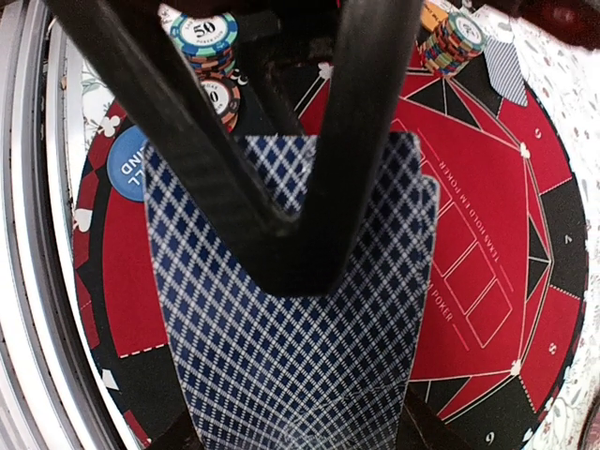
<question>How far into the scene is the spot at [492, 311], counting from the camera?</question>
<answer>216 mm</answer>
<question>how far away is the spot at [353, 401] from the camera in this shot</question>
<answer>67 mm</answer>
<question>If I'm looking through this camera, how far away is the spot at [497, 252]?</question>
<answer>225 mm</answer>
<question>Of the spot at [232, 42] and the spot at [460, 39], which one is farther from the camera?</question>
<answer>the spot at [460, 39]</answer>
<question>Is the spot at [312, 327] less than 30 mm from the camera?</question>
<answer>no</answer>
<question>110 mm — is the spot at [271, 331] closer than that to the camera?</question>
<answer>yes</answer>
